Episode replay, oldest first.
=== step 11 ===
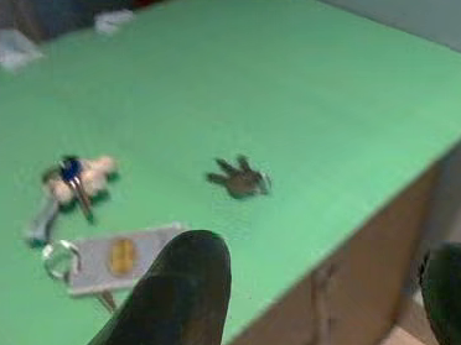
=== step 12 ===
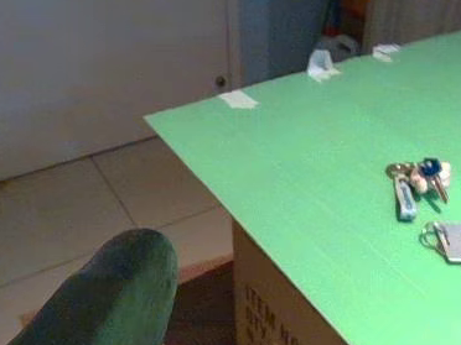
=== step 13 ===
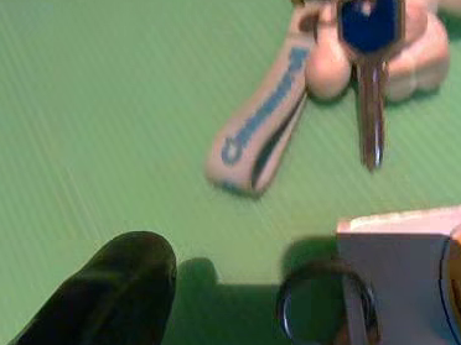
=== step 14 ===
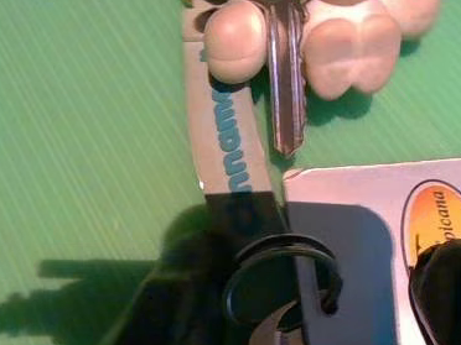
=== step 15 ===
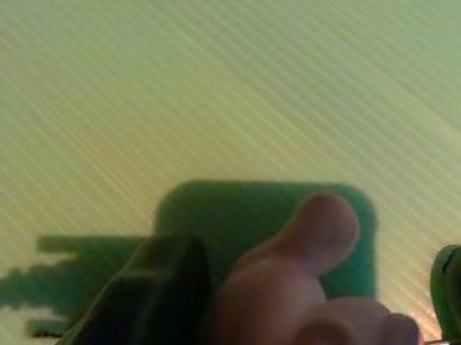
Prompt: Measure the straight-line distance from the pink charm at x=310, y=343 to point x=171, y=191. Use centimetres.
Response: 5.5 cm

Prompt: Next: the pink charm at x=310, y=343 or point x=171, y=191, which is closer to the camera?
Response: The pink charm at x=310, y=343

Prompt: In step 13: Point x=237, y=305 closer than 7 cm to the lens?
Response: Nope

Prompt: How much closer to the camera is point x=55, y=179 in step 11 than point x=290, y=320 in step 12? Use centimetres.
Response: 17.9 cm

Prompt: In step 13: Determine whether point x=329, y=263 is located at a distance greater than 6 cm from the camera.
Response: Yep

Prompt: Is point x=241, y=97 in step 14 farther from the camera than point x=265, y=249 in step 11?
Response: Nope

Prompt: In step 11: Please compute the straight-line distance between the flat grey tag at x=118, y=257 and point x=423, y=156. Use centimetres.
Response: 26.6 cm

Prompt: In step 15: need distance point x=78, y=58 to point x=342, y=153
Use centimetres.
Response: 7.2 cm

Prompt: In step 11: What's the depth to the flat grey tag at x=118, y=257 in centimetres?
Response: 36.1 cm

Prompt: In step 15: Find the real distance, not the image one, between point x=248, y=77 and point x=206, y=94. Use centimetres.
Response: 1.1 cm

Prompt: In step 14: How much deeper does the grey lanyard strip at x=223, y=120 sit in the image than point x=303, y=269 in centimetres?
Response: 2.0 cm

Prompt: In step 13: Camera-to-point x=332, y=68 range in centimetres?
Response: 13.3 cm

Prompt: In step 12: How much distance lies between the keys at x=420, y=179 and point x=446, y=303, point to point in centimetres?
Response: 13.7 cm

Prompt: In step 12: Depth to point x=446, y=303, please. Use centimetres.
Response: 37.3 cm

